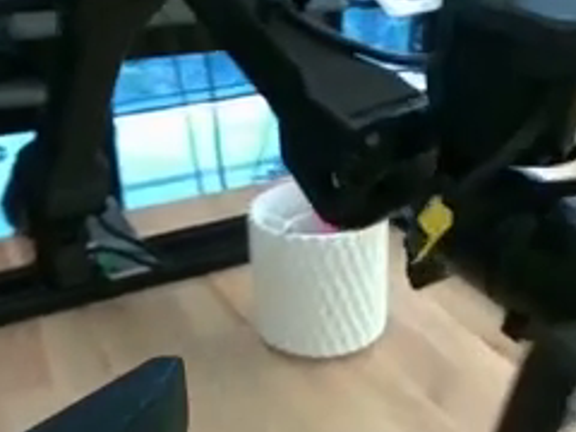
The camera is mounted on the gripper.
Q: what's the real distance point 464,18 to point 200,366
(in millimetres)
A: 444 mm
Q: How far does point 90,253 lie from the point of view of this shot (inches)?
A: 30.4 in
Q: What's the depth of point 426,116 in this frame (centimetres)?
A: 34.5 cm
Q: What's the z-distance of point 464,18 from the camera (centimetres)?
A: 30.6 cm
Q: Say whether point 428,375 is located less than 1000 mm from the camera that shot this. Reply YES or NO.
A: YES
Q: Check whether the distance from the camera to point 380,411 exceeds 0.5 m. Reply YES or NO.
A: YES
